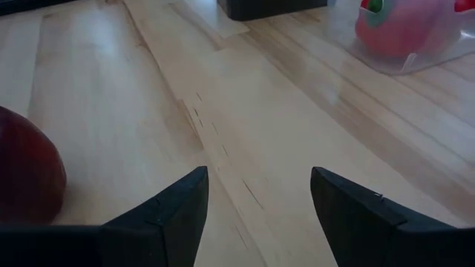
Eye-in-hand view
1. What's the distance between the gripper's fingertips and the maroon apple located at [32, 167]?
132 millimeters
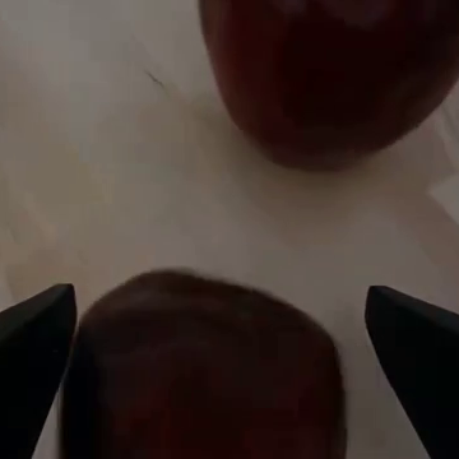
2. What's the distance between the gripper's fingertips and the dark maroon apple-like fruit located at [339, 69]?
62 millimeters
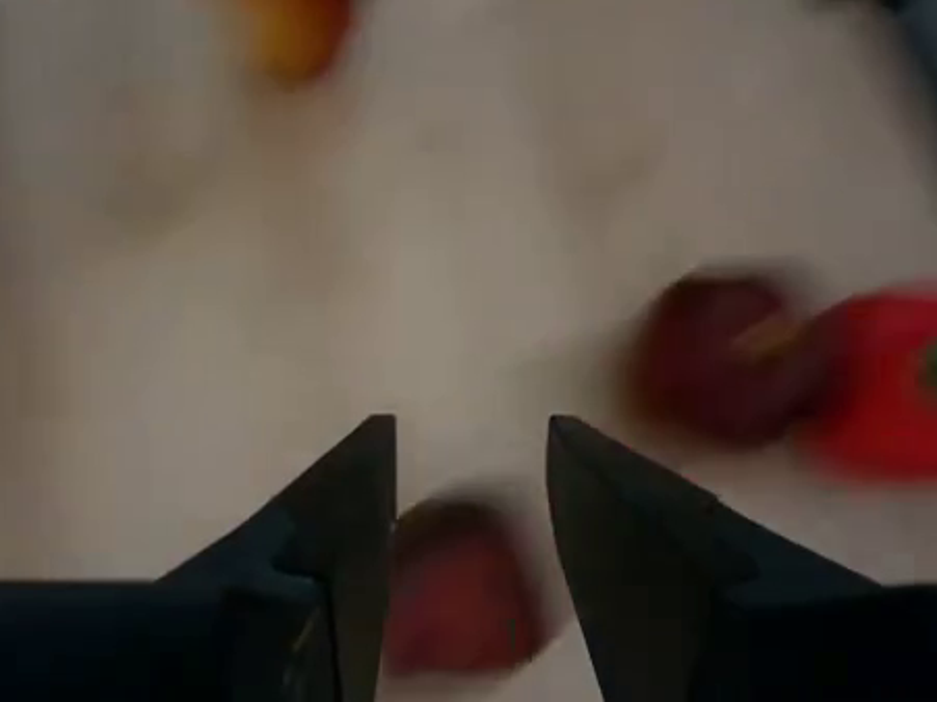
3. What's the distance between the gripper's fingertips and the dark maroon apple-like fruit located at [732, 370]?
131 millimeters
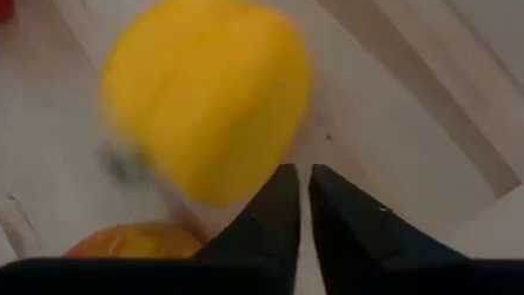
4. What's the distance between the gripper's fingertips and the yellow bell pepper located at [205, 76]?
46 millimeters
